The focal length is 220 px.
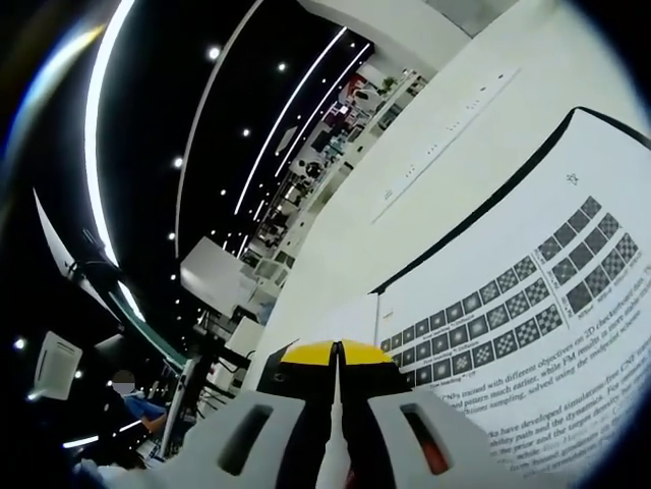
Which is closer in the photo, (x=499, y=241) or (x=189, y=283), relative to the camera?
(x=499, y=241)

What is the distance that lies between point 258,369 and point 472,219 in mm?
422

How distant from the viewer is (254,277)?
3.562m

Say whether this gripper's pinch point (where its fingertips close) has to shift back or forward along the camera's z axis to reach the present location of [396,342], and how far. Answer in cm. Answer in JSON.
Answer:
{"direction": "back", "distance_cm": 2.2}

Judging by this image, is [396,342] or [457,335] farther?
[396,342]

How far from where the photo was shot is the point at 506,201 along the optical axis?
0.266 ft

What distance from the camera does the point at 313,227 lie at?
85.3cm

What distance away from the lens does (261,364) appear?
35.8cm

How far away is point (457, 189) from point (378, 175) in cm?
26.5

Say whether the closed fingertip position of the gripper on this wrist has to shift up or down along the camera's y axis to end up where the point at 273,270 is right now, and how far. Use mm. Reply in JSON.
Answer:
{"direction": "down", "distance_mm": 253}

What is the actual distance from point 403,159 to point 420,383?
1.042ft

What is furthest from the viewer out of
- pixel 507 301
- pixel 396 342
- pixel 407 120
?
pixel 407 120

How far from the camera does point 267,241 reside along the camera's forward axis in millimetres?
5078

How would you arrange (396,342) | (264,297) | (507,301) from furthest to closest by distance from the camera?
1. (264,297)
2. (396,342)
3. (507,301)

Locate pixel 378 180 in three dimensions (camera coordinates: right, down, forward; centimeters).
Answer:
(8.2, -12.5, 37.2)

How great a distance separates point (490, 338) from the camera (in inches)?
2.26

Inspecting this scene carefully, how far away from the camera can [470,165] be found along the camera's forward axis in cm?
13.8

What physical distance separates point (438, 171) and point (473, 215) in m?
0.091

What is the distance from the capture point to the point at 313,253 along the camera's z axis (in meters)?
0.522

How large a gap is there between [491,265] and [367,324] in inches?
3.54

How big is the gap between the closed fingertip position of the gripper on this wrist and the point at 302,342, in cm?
13.6

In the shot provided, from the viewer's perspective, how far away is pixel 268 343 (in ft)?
1.345

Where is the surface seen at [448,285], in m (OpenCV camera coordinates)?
(0.056, 0.018, 0.093)

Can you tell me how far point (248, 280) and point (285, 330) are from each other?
416.1 centimetres

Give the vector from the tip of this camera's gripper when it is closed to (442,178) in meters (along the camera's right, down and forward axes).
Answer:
(0.095, -0.126, 0.044)

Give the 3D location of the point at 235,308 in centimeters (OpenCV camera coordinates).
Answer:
(-207.7, 123.5, 410.5)

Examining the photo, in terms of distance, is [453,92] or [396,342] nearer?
[396,342]
